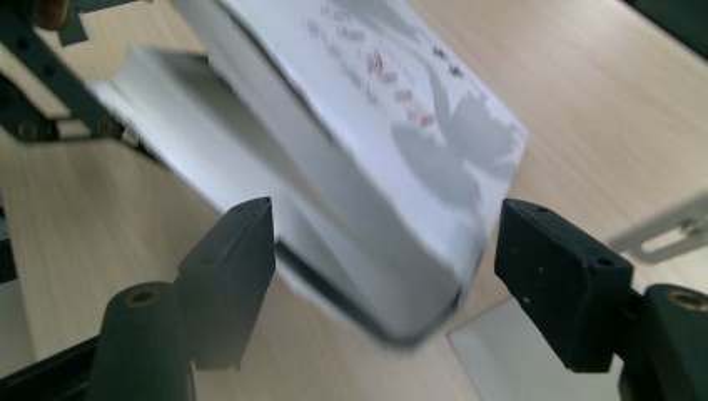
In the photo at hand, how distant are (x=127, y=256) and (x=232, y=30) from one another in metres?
0.163

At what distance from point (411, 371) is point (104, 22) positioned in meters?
0.371

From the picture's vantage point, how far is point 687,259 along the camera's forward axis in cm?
26.2

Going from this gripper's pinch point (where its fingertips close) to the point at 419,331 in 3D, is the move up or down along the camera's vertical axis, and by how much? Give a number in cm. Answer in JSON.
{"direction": "down", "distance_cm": 4.1}

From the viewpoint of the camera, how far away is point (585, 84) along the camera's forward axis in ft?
1.114

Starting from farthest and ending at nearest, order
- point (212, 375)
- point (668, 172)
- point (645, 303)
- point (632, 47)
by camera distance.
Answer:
point (632, 47), point (668, 172), point (212, 375), point (645, 303)

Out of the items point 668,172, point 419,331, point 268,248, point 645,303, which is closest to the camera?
point 645,303

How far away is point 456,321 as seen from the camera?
223mm

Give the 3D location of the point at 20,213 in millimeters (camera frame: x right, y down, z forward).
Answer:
(-212, 8, 230)

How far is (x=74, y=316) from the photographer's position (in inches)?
8.06

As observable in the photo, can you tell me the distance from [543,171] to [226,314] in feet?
0.928

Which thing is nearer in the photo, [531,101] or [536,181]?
[536,181]

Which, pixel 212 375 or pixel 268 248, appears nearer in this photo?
pixel 268 248

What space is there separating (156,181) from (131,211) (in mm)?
26

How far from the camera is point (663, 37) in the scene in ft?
1.269

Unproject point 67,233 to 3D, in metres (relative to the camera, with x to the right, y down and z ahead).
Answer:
(-0.180, 0.021, 0.227)

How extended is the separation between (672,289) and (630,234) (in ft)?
0.620

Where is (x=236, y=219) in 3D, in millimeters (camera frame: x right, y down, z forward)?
(-27, 5, 83)

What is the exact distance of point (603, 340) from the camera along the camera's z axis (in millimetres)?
70

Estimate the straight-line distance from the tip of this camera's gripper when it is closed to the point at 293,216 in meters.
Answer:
0.040

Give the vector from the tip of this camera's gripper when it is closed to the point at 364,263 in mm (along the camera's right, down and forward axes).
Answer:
(-5, 17, 22)

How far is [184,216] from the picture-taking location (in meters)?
0.239

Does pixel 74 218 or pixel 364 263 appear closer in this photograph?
pixel 364 263

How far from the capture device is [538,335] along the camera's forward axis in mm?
224

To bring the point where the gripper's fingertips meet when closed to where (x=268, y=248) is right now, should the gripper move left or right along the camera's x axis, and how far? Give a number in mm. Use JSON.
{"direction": "left", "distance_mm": 30}

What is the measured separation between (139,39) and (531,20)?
1.243 feet

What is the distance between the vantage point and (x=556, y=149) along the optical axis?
0.978ft
